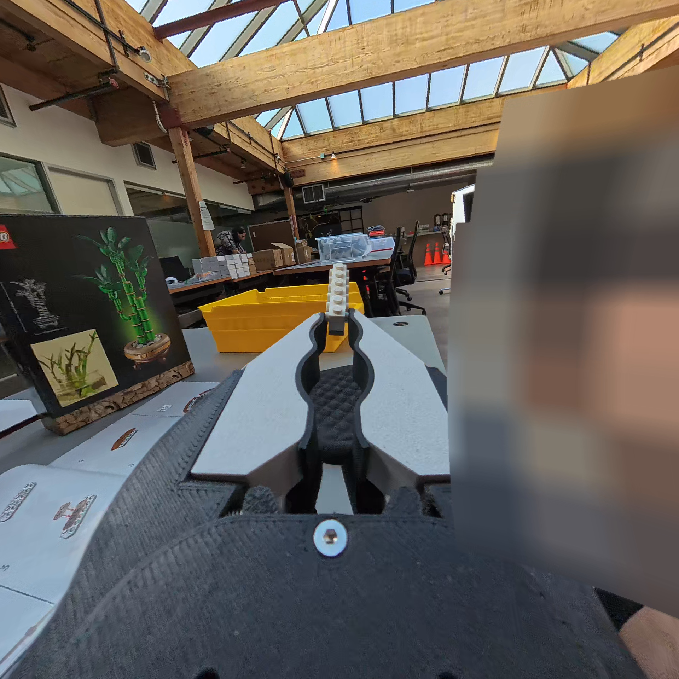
Query: Quick one: the spot at pixel x=367, y=399 nearer the lens than the spot at pixel x=43, y=227? True or false?
Result: True
Query: Could you estimate how far the spot at pixel x=40, y=56 is from the camera? I need it in metres.
Result: 3.290 m
Query: how about the spot at pixel x=90, y=24, is it farther than 1.9 m from the camera
True or false?
Result: True
Query: Find the distance between the spot at pixel x=308, y=633 and the spot at pixel x=367, y=399. I need it in metres.
Result: 0.051 m
Query: What depth would a depth sensor at the camera report for the spot at pixel x=262, y=14? I need it in metres.
Result: 4.832 m
Query: From the camera's point of view, is the spot at pixel x=308, y=633 or the spot at pixel x=266, y=479 farther away?
Result: The spot at pixel x=266, y=479
